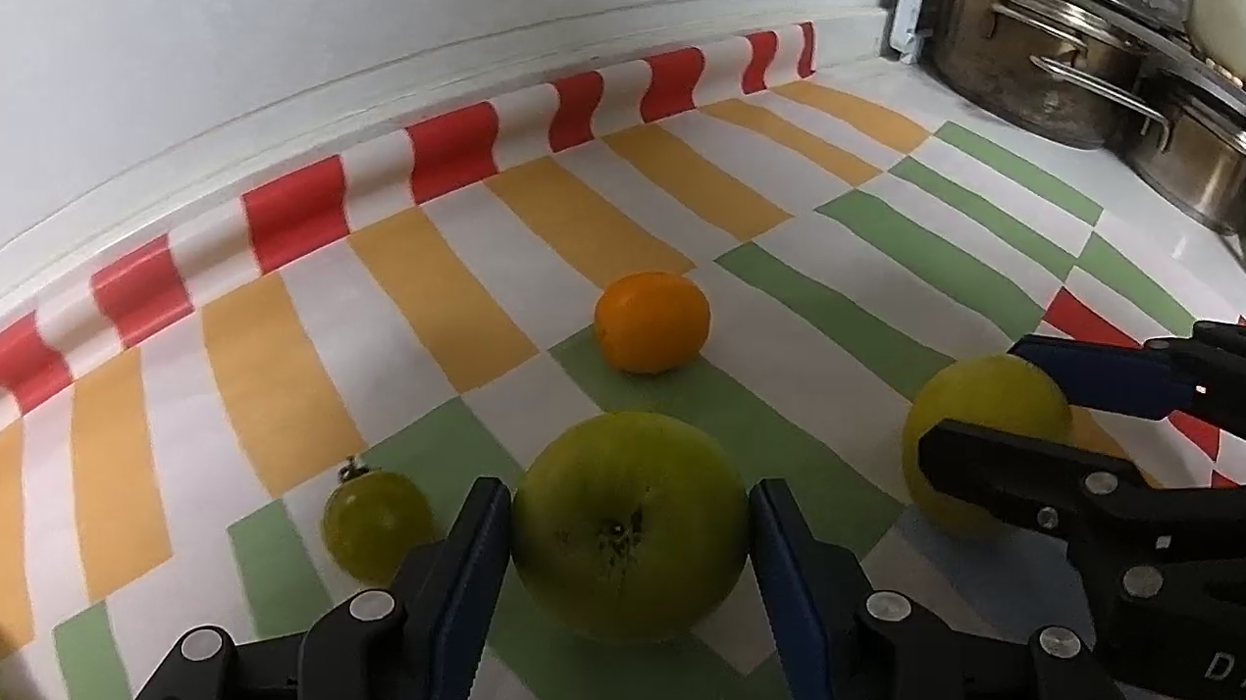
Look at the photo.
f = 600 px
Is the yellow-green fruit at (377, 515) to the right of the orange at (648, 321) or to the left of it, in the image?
left
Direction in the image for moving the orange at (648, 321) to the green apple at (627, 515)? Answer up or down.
down
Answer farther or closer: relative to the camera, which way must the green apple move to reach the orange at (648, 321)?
farther
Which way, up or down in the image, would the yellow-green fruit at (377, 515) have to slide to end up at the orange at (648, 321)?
up
